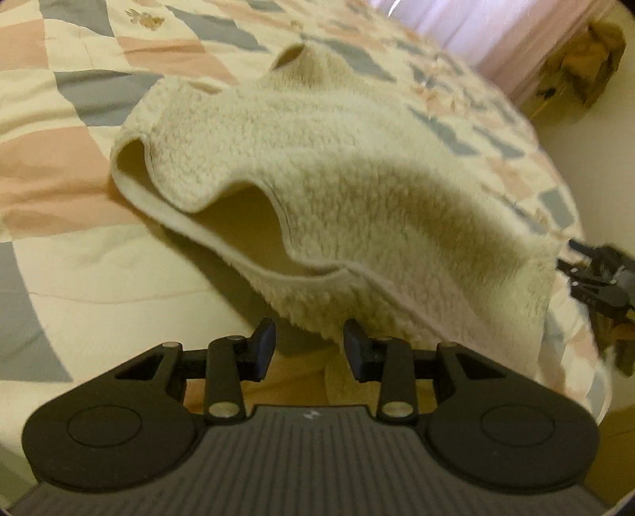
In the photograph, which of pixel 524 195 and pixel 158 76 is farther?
pixel 524 195

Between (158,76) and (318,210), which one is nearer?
(318,210)

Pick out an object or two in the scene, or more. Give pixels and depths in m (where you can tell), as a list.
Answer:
- patchwork quilt (60, 167)
- cream fleece garment (318, 167): 0.163 m

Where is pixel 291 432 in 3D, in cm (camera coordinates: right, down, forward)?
(-0.5, 3.8, 5.4)

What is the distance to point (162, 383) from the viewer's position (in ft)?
0.22

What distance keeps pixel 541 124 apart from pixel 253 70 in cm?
237.8

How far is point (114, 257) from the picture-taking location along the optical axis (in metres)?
0.18

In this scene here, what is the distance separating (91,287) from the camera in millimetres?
160

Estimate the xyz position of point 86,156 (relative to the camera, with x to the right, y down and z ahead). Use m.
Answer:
(-0.198, -0.085, 0.192)

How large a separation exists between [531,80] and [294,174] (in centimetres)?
231.3

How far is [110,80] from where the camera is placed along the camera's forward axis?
0.773ft

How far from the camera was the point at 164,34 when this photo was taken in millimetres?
315

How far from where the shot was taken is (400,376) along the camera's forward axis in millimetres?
76

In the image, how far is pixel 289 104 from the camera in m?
0.28

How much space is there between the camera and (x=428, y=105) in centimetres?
55.3

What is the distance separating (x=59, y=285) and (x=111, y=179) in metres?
0.10

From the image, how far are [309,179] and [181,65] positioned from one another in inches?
12.03
